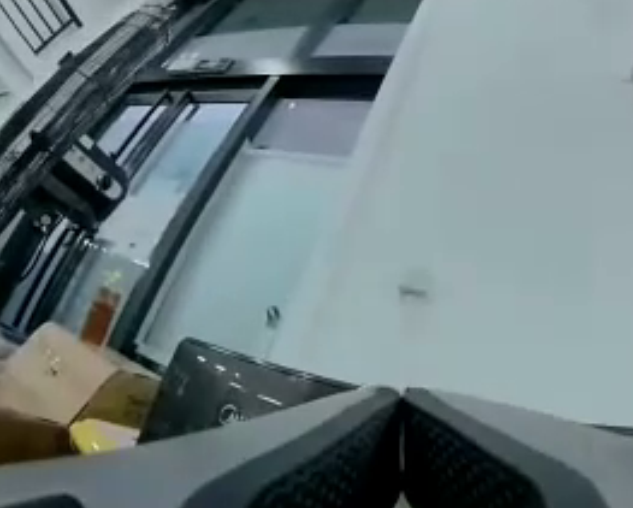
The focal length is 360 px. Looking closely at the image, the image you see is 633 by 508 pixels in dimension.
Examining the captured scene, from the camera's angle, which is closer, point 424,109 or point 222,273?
point 424,109

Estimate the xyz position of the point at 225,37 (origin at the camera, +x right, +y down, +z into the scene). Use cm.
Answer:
(-100.3, -212.5, 334.9)

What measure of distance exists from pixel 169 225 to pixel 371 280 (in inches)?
52.85

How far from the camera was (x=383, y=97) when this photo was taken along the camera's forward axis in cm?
156.5

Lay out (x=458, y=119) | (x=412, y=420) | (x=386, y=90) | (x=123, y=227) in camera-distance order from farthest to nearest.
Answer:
(x=123, y=227) > (x=386, y=90) > (x=458, y=119) > (x=412, y=420)

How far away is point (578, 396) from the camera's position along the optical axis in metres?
0.795

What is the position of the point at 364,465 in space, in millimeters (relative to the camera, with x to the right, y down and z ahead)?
(10, 54, 87)

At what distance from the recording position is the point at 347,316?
1146mm

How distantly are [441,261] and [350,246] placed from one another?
32.1cm

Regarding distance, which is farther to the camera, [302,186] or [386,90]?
[302,186]

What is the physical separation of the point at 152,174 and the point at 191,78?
3.051ft

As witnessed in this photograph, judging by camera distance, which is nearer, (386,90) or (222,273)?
(386,90)

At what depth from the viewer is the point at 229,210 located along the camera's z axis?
2.044m

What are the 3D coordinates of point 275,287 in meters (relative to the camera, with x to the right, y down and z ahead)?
(-0.187, 0.153, 1.696)

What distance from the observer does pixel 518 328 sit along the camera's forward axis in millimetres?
937

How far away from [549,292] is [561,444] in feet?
3.594

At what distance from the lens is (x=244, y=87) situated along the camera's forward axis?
8.416ft

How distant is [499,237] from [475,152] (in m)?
0.383

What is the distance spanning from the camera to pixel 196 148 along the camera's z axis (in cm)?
244.8

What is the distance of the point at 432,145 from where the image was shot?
1.347m

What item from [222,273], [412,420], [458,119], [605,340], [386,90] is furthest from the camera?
[222,273]

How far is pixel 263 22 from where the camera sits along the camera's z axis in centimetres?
330.1

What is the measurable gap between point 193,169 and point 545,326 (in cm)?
215.0
